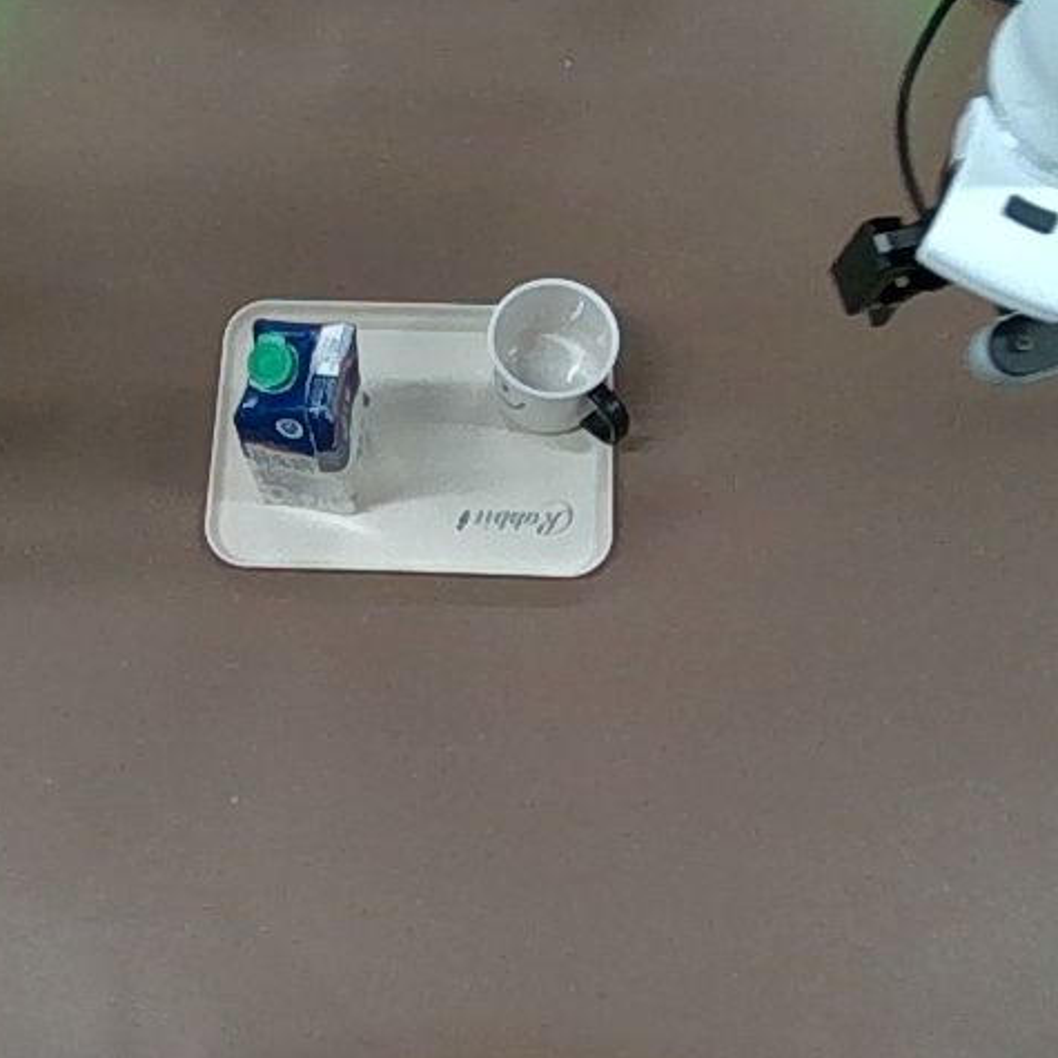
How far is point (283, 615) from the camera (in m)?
1.092
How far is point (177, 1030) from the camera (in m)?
0.992
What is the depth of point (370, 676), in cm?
107.2
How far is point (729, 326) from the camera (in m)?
1.172
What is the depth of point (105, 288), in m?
1.190
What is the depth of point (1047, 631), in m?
1.074
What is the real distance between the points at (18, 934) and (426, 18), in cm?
79.9
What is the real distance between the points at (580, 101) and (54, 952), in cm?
78.0
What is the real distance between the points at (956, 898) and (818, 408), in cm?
36.9
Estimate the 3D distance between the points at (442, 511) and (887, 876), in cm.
40.7
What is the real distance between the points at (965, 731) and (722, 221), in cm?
43.9
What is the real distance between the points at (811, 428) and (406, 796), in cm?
41.5
